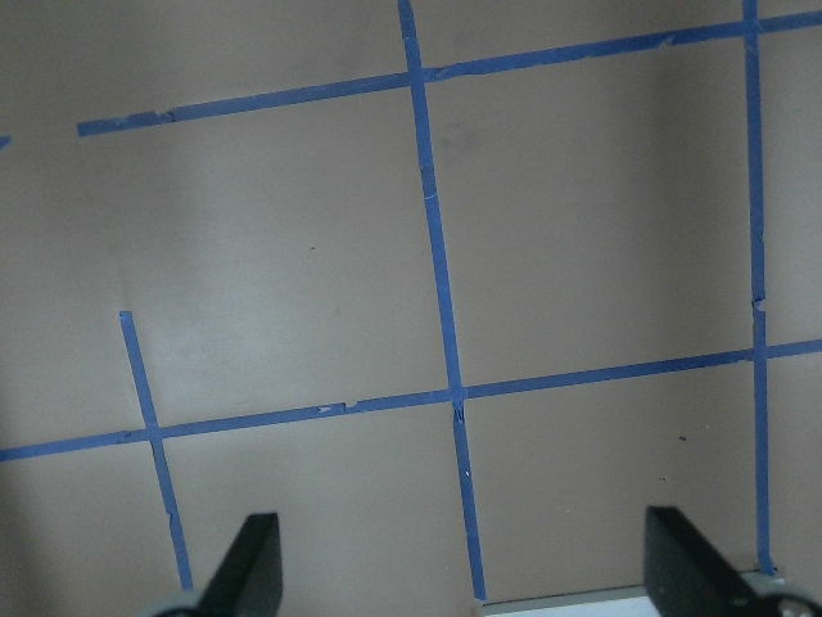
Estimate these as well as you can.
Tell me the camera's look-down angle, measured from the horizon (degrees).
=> 78 deg.
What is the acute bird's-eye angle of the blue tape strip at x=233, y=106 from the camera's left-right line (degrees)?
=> 8 deg.
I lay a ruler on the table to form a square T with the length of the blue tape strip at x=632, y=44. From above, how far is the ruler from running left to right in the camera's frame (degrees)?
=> 79 deg.
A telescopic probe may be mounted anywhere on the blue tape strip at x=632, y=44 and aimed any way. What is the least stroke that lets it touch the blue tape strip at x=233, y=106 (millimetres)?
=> 13 mm.
